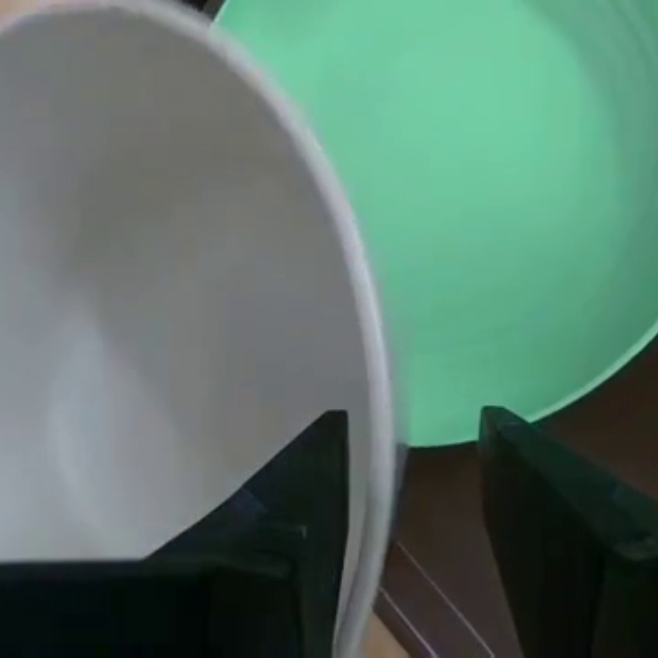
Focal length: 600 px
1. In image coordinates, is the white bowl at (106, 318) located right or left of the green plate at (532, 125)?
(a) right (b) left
b
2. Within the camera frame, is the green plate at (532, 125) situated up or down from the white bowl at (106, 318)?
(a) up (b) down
a
